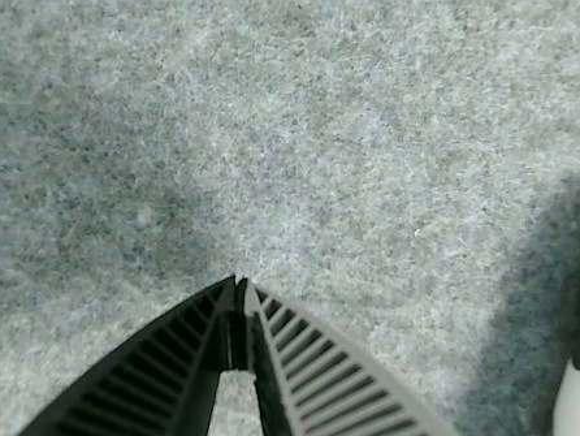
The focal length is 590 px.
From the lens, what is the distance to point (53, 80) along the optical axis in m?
0.120

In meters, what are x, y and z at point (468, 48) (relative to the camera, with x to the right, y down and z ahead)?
(0.040, -0.038, 0.133)

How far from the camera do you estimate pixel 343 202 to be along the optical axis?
0.432 ft

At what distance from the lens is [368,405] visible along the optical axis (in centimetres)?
8.5

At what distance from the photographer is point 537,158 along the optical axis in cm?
13.8

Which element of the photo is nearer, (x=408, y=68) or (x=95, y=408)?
(x=95, y=408)

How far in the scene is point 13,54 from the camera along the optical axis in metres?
0.118

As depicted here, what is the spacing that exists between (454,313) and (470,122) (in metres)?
0.043

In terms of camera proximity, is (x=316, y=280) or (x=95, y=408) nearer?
(x=95, y=408)

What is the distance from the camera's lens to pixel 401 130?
0.132m

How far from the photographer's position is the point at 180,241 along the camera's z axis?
12.7 centimetres

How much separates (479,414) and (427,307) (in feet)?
0.095

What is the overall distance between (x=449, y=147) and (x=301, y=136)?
3.4 cm

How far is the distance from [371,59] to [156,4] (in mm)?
47

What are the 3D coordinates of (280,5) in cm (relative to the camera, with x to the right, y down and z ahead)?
(-0.2, -4.5, 12.5)

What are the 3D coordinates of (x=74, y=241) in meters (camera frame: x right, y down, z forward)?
(-0.046, 0.005, 0.124)

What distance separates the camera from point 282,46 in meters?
0.126

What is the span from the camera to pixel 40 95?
4.72 inches

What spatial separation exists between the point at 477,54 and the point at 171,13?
2.67 inches

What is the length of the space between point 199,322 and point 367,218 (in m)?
0.046
